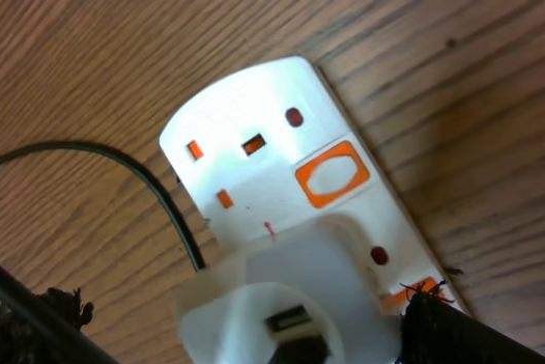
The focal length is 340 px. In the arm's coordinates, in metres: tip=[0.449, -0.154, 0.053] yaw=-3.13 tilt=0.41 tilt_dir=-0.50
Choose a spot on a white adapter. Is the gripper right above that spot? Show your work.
White adapter: pixel (277, 301)
Where the gripper would land: (244, 307)
Gap right in the picture ≈ 0.009 m
Gap up in the picture ≈ 0.005 m
Picture right, in the arm's axes = (cos(yaw), sin(yaw)) = (cos(-3.13), sin(-3.13)) = (-1.000, -0.012)
Picture up, in the arm's axes = (-sin(yaw), cos(yaw)) = (0.012, -1.000)
Move = gap right * picture right + gap up * picture up = 0.009 * (-1.000, -0.012) + 0.005 * (0.012, -1.000) = (-0.009, -0.005) m
Target = tip + move = (0.449, -0.154) + (-0.009, -0.005) = (0.440, -0.159) m
Length of the move = sqrt((-0.009)^2 + (-0.005)^2) = 0.010 m
Lined up (within 0.02 m)? 0.010 < 0.02, so yes
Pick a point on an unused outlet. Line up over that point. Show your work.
Unused outlet: pixel (252, 145)
Where the gripper would land: (244, 307)
Gap right in the picture ≈ -0.011 m, after correcting for the viewing angle (in raw pixels, the point is right of the landing spot)
Gap up in the picture ≈ 0.042 m
Picture right, in the arm's axes = (cos(yaw), sin(yaw)) = (cos(-3.13), sin(-3.13)) = (-1.000, -0.012)
Picture up, in the arm's axes = (-sin(yaw), cos(yaw)) = (0.012, -1.000)
Move = gap right * picture right + gap up * picture up = -0.011 * (-1.000, -0.012) + 0.042 * (0.012, -1.000) = (0.012, -0.042) m
Target = tip + move = (0.449, -0.154) + (0.012, -0.042) = (0.461, -0.196) m
Length of the move = sqrt(0.012^2 + (-0.042)^2) = 0.044 m
Already lined up (within 0.02 m)? 0.044 >= 0.02, so no
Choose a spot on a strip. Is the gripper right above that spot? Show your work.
Strip: pixel (247, 114)
Where the gripper would land: (244, 307)
Gap right in the picture ≈ -0.012 m
Gap up in the picture ≈ 0.053 m
Picture right, in the arm's axes = (cos(yaw), sin(yaw)) = (cos(-3.13), sin(-3.13)) = (-1.000, -0.012)
Picture up, in the arm's axes = (-sin(yaw), cos(yaw)) = (0.012, -1.000)
Move = gap right * picture right + gap up * picture up = -0.012 * (-1.000, -0.012) + 0.053 * (0.012, -1.000) = (0.013, -0.053) m
Target = tip + move = (0.449, -0.154) + (0.013, -0.053) = (0.462, -0.207) m
Length of the move = sqrt(0.013^2 + (-0.053)^2) = 0.055 m
Lined up (within 0.02 m)? 0.055 >= 0.02, so no
